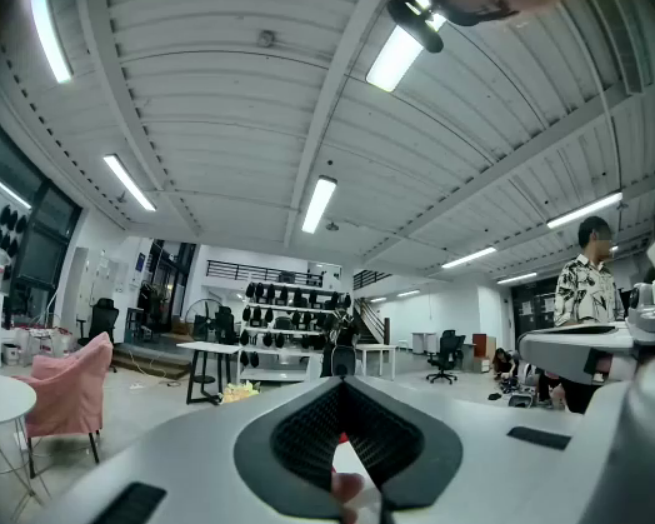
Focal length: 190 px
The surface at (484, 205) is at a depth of 2.23 m.
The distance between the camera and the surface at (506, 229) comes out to 2.62 m.
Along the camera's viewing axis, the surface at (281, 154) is 1.99 m out.
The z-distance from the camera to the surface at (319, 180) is 1.86 m.
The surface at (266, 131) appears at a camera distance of 1.71 m.
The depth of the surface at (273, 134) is 1.74 m.
